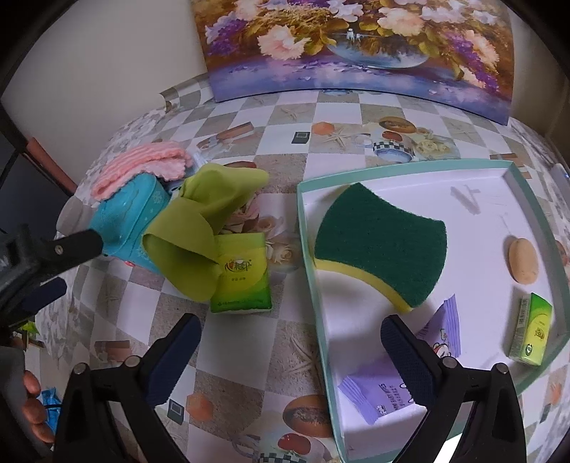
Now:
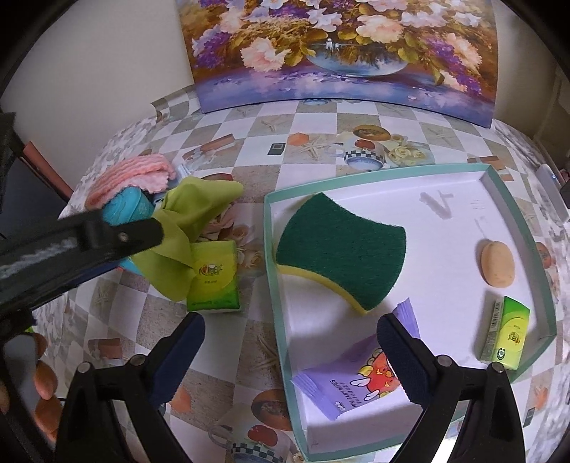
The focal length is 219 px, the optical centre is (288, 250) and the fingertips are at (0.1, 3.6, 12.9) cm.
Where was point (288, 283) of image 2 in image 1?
[324, 279]
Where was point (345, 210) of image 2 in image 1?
[384, 202]
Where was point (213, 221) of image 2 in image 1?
[238, 211]
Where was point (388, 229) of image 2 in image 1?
[428, 223]
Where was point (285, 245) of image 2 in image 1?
[324, 237]
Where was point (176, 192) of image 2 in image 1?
[195, 179]
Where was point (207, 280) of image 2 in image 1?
[234, 277]
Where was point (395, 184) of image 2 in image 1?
[427, 177]
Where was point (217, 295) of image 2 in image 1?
[245, 294]
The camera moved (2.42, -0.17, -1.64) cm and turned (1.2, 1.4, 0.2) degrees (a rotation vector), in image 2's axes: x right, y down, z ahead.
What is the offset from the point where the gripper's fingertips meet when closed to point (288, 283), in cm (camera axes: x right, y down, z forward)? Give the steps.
Match in image 1: (324, 279)
Lens distortion: small
With the camera's turn undone = (324, 279) rotated by (-1.2, -1.4, -0.2) degrees = (319, 283)
Parallax in x = 319 - 288 = 31 px
Pixels from centre = 319 - 288 = 31 px
Depth = (focal length × move right - pixels from centre × move ahead) / parallax = (219 × 2.42 - 31 × (-1.64)) / 31 = (529.98 - (-50.84)) / 31 = 580.82 / 31 = 18.7 cm
Right of the camera = (x - centre x) × depth / focal length = (288 - 288) × 18.7 / 219 = 0.0 cm
Down from the camera = (y - centre y) × depth / focal length = (283 - 250) × 18.7 / 219 = 2.8 cm
Offset = (right, down, depth) - fingertips = (0.0, 2.8, 18.7) - (0.1, 3.6, 12.9) = (-0.1, -0.8, 5.8) cm
If I closed now, would that point be between the fingertips? no
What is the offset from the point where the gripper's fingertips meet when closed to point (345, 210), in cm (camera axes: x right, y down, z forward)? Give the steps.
Match in image 1: (384, 202)
Lens distortion: too large to triangulate
Depth by eye ≈ 17.6 cm
Right of the camera ≈ 4.7 cm
Down from the camera ≈ -3.4 cm
Offset = (right, down, depth) - fingertips = (4.7, -3.4, 17.6) - (0.1, 3.6, 12.9) = (4.6, -7.0, 4.7) cm
If I closed now, would that point be between the fingertips? no
